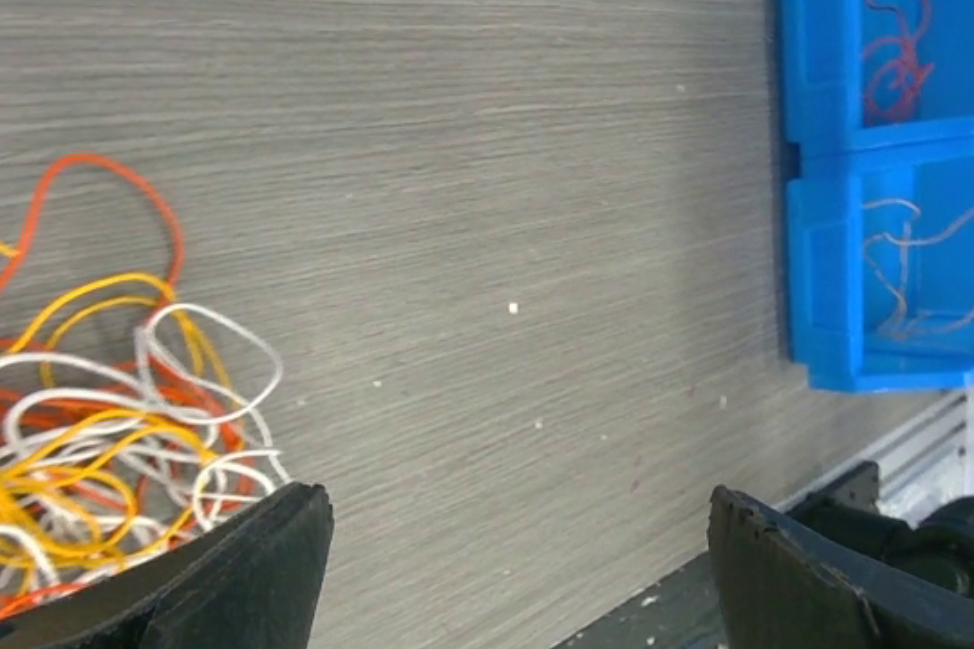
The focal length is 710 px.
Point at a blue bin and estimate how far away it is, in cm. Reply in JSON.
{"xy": [947, 338], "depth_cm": 51.6}
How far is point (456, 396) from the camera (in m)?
0.33
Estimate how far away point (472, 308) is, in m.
0.33
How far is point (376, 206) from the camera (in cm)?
29.5
